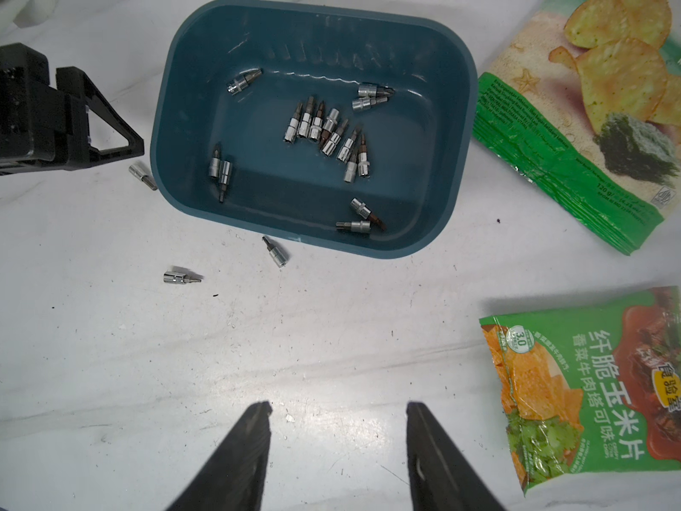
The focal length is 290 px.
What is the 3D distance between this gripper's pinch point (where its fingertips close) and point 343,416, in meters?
0.20

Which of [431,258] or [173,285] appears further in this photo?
[173,285]

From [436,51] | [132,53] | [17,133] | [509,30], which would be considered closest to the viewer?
[17,133]

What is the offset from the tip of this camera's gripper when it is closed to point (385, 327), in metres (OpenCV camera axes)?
(0.042, 0.013, 0.176)

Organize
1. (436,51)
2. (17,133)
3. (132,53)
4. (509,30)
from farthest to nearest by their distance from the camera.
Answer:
(132,53) → (509,30) → (436,51) → (17,133)

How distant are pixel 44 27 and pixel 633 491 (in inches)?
28.80

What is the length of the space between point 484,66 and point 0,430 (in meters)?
0.63

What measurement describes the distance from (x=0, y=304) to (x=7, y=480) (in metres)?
0.18

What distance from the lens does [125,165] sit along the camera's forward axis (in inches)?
12.17

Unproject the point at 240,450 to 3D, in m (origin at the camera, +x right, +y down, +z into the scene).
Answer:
(-0.025, 0.045, 0.071)

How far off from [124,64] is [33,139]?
0.20 metres

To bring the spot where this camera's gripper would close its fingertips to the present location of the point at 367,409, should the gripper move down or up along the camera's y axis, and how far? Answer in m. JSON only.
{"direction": "down", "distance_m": 0.085}

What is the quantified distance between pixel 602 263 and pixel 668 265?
0.165 ft

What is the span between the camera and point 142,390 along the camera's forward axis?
30.0cm

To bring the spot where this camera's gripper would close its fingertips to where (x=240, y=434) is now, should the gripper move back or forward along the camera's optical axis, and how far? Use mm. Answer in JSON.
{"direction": "back", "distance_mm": 18}

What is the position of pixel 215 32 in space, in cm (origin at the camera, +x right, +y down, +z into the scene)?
(-11.1, -18.4, 25.2)

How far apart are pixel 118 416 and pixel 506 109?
0.47 meters

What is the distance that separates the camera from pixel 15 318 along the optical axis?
32.1cm

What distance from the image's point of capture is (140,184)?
0.31m

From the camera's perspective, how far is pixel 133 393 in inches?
11.88

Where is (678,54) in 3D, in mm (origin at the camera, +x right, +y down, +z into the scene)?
(268, -149, 228)

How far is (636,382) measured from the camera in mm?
220

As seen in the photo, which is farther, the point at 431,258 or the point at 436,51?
the point at 431,258

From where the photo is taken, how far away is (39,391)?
0.32 meters

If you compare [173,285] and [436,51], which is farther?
[173,285]

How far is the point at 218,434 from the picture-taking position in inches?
11.38

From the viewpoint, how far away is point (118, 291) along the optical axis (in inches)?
12.06
